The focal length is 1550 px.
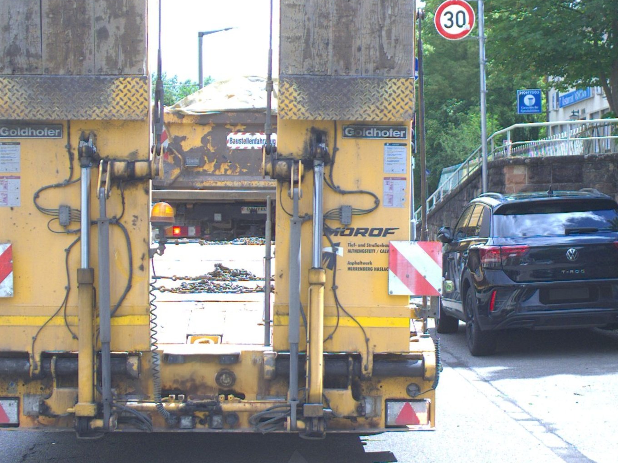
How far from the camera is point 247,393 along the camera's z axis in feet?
27.7

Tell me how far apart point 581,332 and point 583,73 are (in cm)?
1149

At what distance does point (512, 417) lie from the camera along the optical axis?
36.1 ft

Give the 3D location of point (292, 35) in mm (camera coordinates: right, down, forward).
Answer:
(-86, -1020, 8107)

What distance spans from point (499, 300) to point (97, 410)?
6919 mm

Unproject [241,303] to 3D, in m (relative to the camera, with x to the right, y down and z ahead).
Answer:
(-0.44, 0.46, 9.99)

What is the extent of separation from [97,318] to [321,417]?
4.19 ft

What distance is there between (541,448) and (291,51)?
3.09 metres

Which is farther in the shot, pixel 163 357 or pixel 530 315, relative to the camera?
pixel 530 315

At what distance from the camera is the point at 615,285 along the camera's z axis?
47.5 ft

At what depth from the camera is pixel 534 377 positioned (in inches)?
526

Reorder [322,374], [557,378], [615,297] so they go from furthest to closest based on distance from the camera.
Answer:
1. [615,297]
2. [557,378]
3. [322,374]

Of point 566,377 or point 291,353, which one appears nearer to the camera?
point 291,353

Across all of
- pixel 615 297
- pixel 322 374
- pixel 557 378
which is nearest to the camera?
pixel 322 374

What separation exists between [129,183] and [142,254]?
0.38 meters

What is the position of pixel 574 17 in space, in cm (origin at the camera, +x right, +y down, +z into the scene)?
(425, -341, 2498)

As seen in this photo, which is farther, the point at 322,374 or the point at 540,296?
the point at 540,296

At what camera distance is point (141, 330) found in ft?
27.1

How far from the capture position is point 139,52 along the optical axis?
806 centimetres

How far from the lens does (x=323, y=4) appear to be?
8.11 metres

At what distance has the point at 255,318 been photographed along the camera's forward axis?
9112 millimetres

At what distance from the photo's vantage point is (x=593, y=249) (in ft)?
47.5

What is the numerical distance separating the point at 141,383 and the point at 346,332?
1.12 metres
